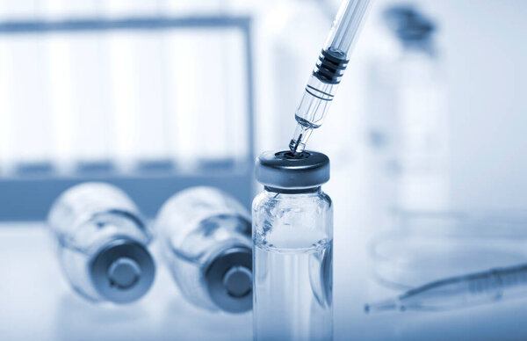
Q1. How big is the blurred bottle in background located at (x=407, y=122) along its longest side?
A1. roughly 89 millimetres

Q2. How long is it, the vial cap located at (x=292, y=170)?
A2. roughly 19 millimetres

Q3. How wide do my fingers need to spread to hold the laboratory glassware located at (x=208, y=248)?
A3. roughly 27 millimetres

